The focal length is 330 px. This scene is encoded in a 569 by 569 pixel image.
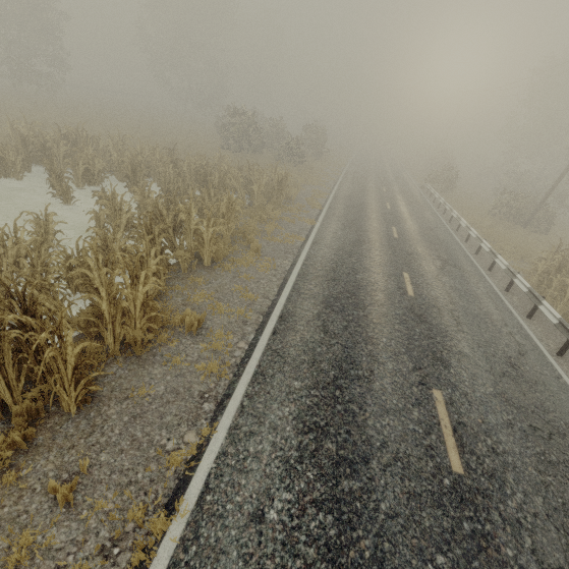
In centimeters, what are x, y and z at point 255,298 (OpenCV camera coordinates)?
(-76, 37, 858)

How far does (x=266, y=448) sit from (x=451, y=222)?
70.7 ft

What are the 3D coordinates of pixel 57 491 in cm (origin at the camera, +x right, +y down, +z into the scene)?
(-274, 249, 387)

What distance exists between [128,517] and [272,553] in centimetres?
173

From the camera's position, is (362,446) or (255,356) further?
(255,356)

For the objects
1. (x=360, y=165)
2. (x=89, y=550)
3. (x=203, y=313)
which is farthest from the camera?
(x=360, y=165)

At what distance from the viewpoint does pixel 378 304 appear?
9234 millimetres

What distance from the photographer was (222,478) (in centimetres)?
433

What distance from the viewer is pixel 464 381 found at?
707cm

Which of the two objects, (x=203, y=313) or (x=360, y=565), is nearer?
(x=360, y=565)

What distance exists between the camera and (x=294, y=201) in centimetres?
1846

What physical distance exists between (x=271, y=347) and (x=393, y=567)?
3917mm

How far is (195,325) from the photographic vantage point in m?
6.76

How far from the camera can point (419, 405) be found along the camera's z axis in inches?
242

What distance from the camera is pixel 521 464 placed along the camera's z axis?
18.0 ft

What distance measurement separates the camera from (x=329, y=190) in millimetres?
22675

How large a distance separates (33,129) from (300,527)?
19007 mm

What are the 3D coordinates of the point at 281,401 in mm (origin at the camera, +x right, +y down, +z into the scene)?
(-58, 2016, 5624)

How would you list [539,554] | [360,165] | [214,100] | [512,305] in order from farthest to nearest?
[214,100] → [360,165] → [512,305] → [539,554]

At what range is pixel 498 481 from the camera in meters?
5.09

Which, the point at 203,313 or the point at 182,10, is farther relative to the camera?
the point at 182,10
